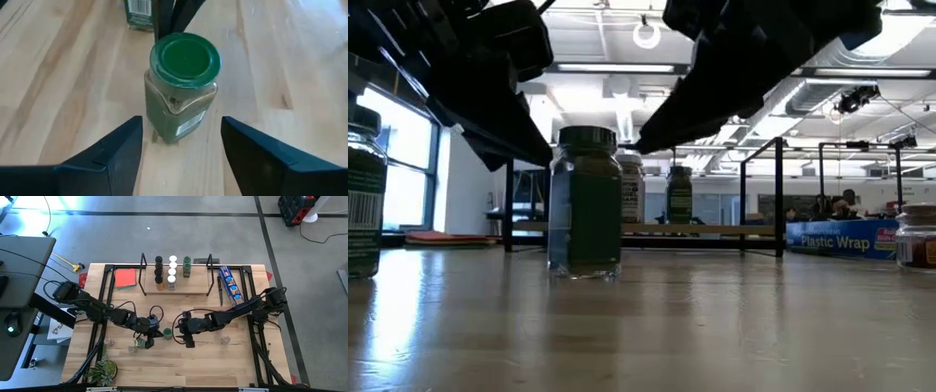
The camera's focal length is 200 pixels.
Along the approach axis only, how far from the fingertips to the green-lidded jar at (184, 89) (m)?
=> Roughly 0.012 meters.
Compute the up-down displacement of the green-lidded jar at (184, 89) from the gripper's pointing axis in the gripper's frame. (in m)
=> Up by 0.016 meters.
